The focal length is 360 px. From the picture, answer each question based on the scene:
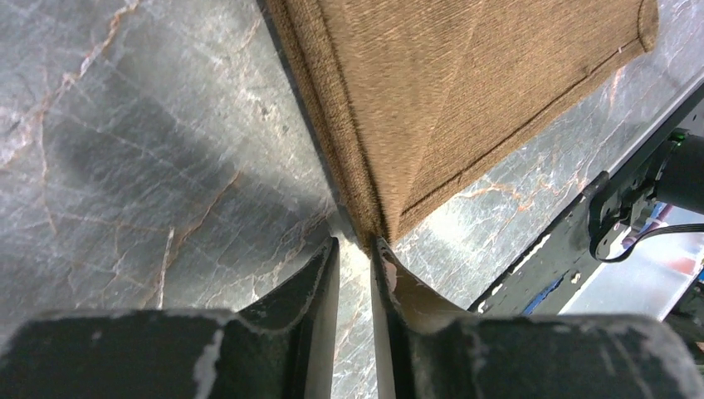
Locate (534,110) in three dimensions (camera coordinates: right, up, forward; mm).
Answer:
(94, 48, 190)

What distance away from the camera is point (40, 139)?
87mm

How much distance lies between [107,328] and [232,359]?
13mm

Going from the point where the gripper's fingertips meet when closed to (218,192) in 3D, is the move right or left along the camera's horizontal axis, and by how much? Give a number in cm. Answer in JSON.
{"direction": "left", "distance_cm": 4.3}

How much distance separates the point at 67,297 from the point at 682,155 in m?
0.41

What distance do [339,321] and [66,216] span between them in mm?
118

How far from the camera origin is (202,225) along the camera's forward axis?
11.8 centimetres

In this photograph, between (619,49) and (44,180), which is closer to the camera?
(44,180)

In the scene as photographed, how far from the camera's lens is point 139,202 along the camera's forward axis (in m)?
0.10

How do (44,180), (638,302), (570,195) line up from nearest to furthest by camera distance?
(44,180) → (570,195) → (638,302)

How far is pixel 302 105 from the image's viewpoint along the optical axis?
122mm

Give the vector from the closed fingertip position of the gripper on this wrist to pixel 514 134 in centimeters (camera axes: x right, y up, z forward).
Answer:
(8.4, 5.3, 3.7)

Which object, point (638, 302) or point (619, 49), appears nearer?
point (619, 49)

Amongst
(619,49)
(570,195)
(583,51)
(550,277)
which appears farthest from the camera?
(550,277)

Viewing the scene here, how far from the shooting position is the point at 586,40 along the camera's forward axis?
19.5 cm

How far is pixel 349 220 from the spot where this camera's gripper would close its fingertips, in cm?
1.1

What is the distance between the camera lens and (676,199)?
305 millimetres

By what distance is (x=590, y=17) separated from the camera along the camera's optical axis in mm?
189

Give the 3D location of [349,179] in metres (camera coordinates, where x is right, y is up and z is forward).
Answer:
(-0.003, 0.008, 0.134)

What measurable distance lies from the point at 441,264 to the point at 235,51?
152 mm

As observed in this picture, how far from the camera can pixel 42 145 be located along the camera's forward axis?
0.09 meters

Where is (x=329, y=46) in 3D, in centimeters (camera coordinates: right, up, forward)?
(-0.9, 4.8, 11.1)

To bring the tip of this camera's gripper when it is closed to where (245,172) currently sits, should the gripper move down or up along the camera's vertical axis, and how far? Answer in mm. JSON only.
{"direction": "up", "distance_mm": 28}

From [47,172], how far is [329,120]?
7.9 cm

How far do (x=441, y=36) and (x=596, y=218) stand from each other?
24.0 cm

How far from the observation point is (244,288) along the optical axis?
0.447ft

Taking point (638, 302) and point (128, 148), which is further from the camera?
point (638, 302)
